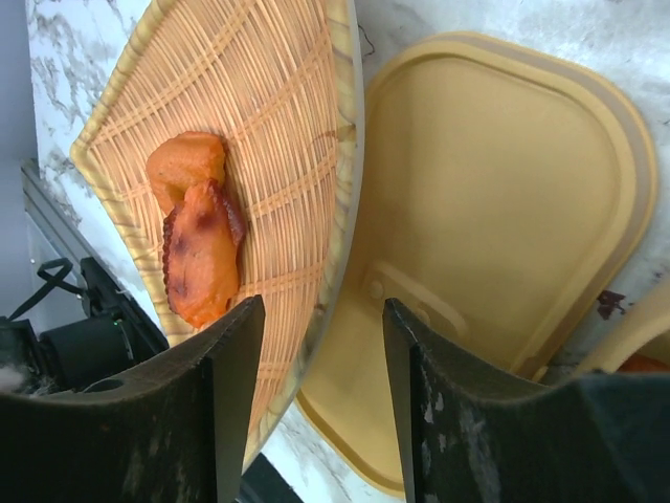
### How far would I have to move to get from pixel <176, 104> to pixel <446, 73> in a straight line?
[A] 13 in
[B] 1 in
[C] 6 in
[D] 3 in
C

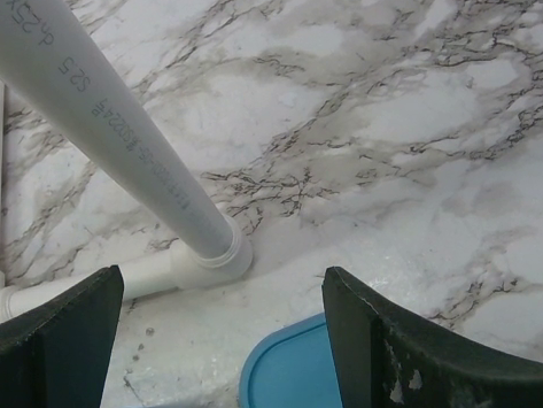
### How far would I have to move to get from pixel <462, 290> to pixel <318, 226> in a straight line?
[A] 6 in
[B] 4 in
[C] 10 in
B

